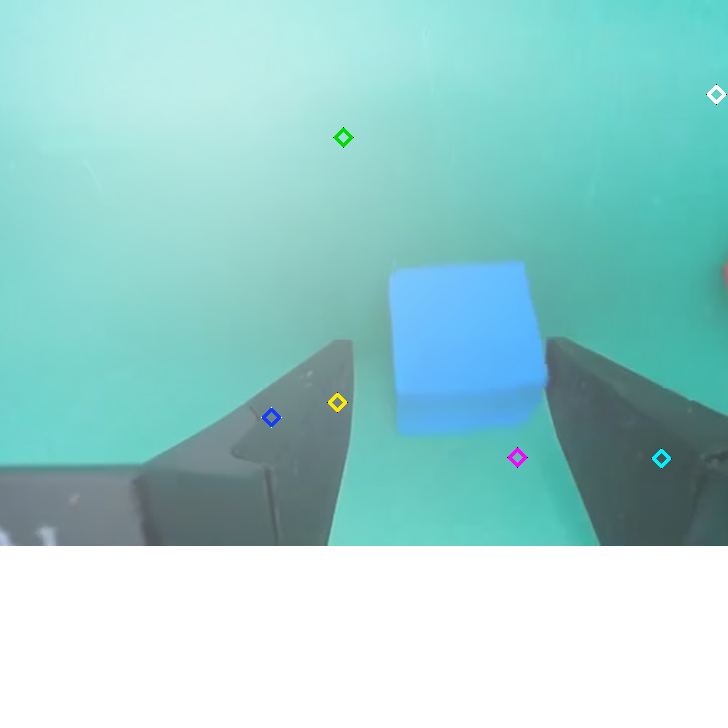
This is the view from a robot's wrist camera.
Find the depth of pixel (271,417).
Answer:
70 millimetres from the camera.
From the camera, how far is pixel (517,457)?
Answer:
Estimated at 115 millimetres.
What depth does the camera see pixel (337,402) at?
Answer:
89 millimetres from the camera.
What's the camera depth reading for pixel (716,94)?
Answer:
Around 93 millimetres.
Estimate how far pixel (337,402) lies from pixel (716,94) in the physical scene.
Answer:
95 millimetres or so.
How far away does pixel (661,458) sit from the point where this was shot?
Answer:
Roughly 61 millimetres from the viewpoint.
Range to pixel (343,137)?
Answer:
Depth: 98 millimetres.
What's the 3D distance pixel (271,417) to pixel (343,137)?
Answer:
The distance is about 56 millimetres.
